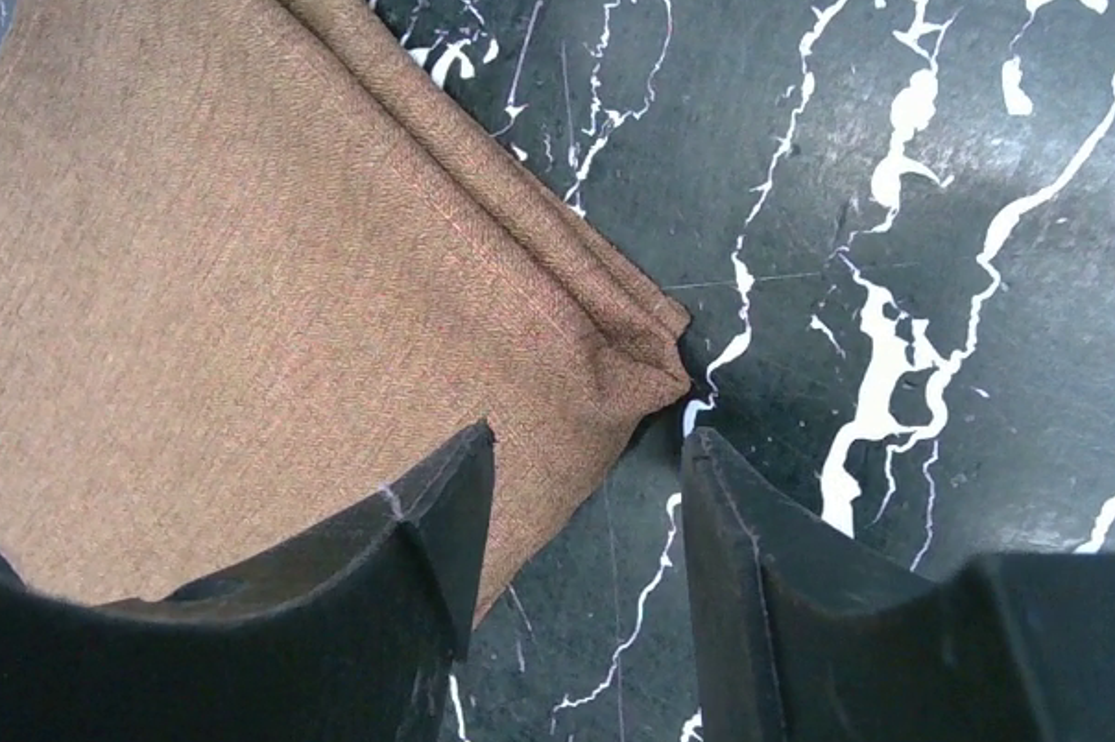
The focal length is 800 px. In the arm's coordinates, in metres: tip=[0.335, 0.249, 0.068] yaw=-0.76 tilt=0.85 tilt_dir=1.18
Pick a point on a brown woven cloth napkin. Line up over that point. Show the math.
Brown woven cloth napkin: at (244, 275)
Spot straight below the gripper: (663, 405)
Error right in the picture ≈ -0.127 m
Error up in the picture ≈ 0.032 m
Picture right, in the arm's axes = (cos(yaw), sin(yaw)) = (cos(-0.76), sin(-0.76)) = (0.725, -0.689)
Picture up, in the arm's axes = (-sin(yaw), cos(yaw)) = (0.689, 0.725)
Move = error right × picture right + error up × picture up = -0.127 × (0.725, -0.689) + 0.032 × (0.689, 0.725) = (-0.070, 0.111) m
Target = tip + move = (0.335, 0.249) + (-0.070, 0.111) = (0.265, 0.360) m
Distance to move = √((-0.070)² + 0.111²) = 0.131 m
Already lined up (within 0.02 m)? 0.131 ≥ 0.02, so no
